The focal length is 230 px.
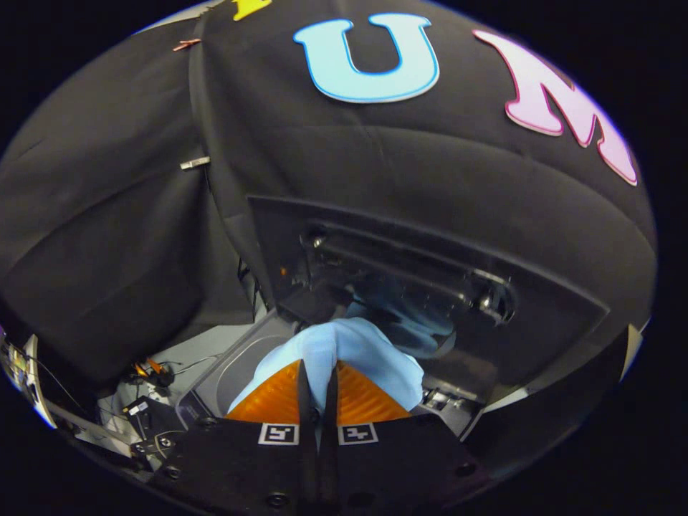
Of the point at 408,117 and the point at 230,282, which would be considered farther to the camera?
the point at 230,282

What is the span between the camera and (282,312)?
1.086 feet

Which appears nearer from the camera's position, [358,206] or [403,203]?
[403,203]

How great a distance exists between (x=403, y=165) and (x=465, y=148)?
0.444ft

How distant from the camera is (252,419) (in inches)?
2.63

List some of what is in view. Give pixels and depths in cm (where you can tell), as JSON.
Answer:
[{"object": "washing machine", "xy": [228, 373], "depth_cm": 26.8}, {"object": "light blue garment", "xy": [357, 351]}]

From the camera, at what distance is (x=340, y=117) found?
41.5cm

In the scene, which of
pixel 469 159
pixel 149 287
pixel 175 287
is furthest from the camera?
pixel 175 287

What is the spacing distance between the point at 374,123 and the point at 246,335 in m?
0.50

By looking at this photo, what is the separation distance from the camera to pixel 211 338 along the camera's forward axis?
945 millimetres

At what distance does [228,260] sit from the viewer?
3.022ft

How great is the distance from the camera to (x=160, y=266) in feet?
2.31

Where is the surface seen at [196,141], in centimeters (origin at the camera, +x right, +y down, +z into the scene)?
(-51.3, -49.4, 61.8)

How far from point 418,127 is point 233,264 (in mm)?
898

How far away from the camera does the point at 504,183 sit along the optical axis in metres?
0.33

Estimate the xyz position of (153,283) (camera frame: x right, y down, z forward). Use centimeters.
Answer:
(-74.9, 10.8, 70.2)

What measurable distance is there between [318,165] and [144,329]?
1.04m

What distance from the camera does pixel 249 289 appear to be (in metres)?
1.07
